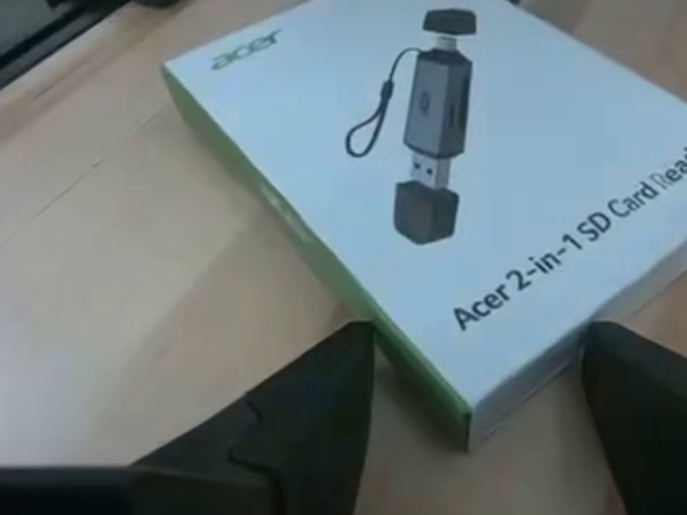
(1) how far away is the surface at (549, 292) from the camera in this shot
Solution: I'd estimate 10 centimeters.
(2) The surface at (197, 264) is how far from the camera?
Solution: Maybe 14 centimeters.
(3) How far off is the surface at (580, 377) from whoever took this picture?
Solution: The depth is 11 centimeters.
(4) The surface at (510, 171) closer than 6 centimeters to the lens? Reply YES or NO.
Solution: NO
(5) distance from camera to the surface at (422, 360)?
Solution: Approximately 10 centimeters.
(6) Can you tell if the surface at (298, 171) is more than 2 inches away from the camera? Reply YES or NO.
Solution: YES
